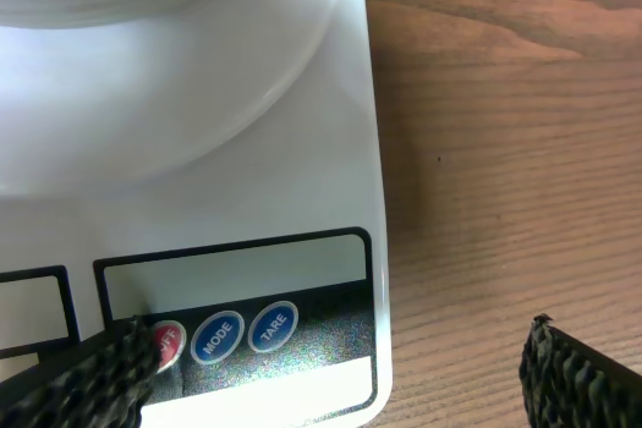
Query: What does the arm have to do, in the gripper's frame, to bring its fingertips to the flat white digital scale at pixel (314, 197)? Answer in a sentence.
Result: The hand-frame displacement from the fingertips to the flat white digital scale is 0.3 inches left, 1.1 inches up and 1.0 inches forward.
Query: how far ahead along the gripper direction is the blue MODE button at pixel (219, 336)
Answer in a sentence.
Result: Projected onto the approach axis, the distance from the fingertips to the blue MODE button at pixel (219, 336) comes to 0.2 inches.
Query: For the next grasp on the blue MODE button at pixel (219, 336), shift left or shift right? Answer in a sentence.
Result: The blue MODE button at pixel (219, 336) is positioned to the gripper's left.
Query: Depth reading at the blue TARE button at pixel (272, 327)? Answer in a sentence.
Result: Along the camera's viewing axis, the blue TARE button at pixel (272, 327) is 4.1 inches out.
Query: Say the depth of the red round button at pixel (169, 343). Answer in a sentence.
Result: Along the camera's viewing axis, the red round button at pixel (169, 343) is 3.8 inches out.
Query: Compared with the jaws, is the red round button at pixel (169, 343) on the left or the right? Answer in a sentence.
Result: Relative to the end effector, the red round button at pixel (169, 343) falls on the left.
Query: Align with the blue TARE button at pixel (272, 327): left or right? Answer in a sentence.
Result: The lateral correction needed for the blue TARE button at pixel (272, 327) is to the left.
